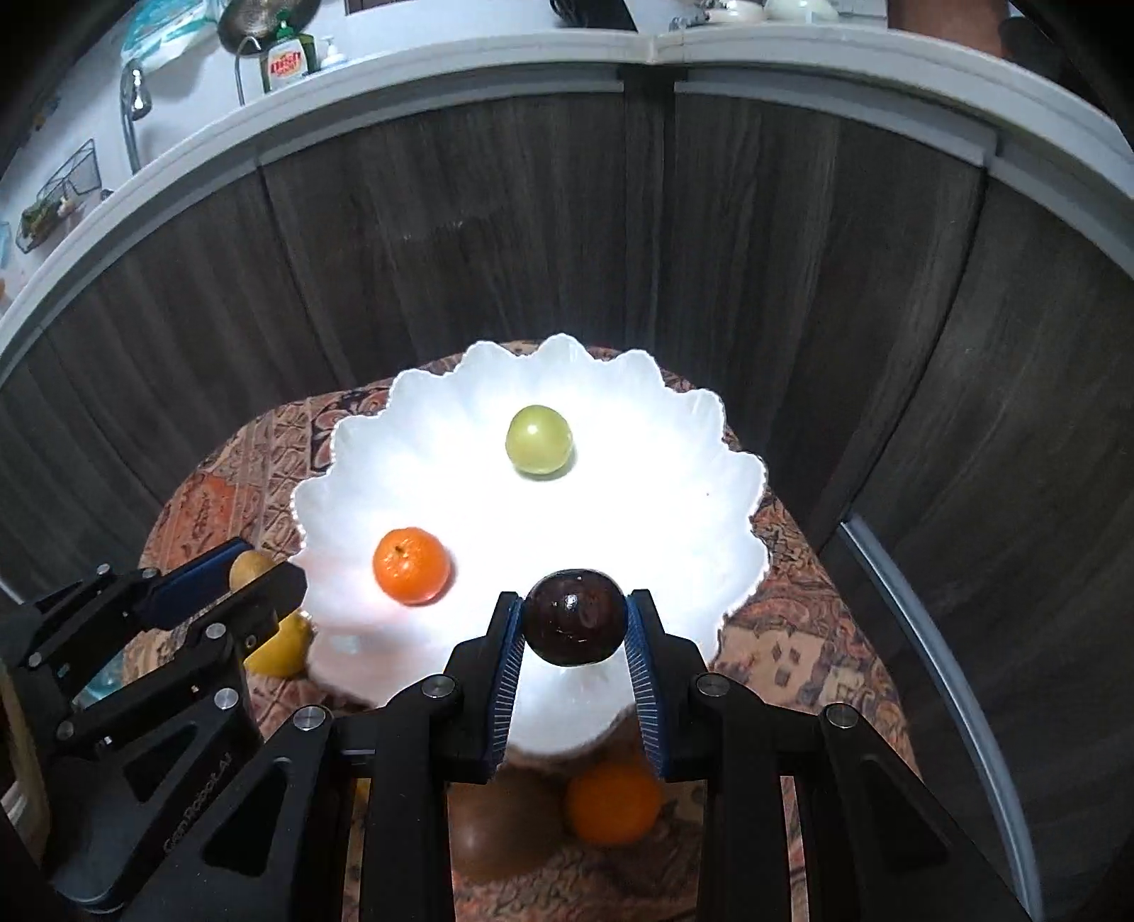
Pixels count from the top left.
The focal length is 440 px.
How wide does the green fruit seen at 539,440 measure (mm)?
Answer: approximately 47 millimeters
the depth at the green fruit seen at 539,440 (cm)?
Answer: approximately 29.1 centimeters
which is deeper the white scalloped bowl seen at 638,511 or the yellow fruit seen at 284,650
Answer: the white scalloped bowl
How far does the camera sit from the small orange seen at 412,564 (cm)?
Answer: approximately 23.8 centimeters
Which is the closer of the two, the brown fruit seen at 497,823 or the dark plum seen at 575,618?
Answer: the dark plum
